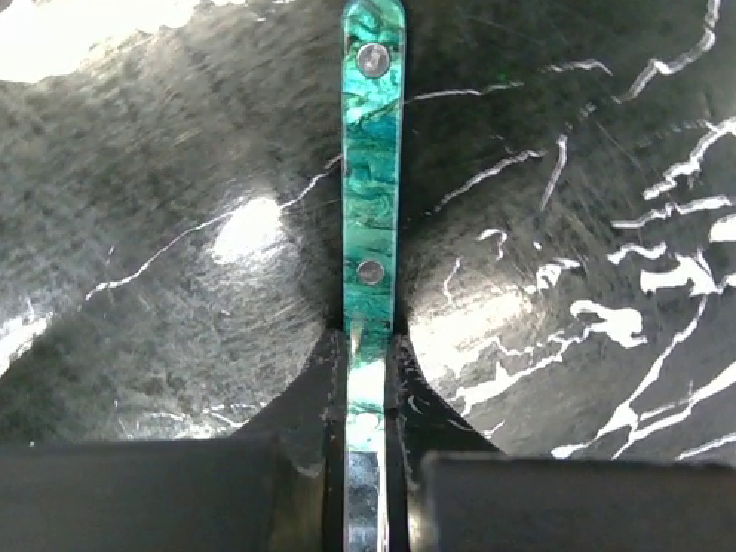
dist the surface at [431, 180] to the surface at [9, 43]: 9.1 cm
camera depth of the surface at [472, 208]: 13.4 cm
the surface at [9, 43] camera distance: 11.6 cm
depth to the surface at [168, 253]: 14.0 cm
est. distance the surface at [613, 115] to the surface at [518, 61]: 2.5 cm
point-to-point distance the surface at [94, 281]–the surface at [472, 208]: 9.4 cm
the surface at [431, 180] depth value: 13.1 cm
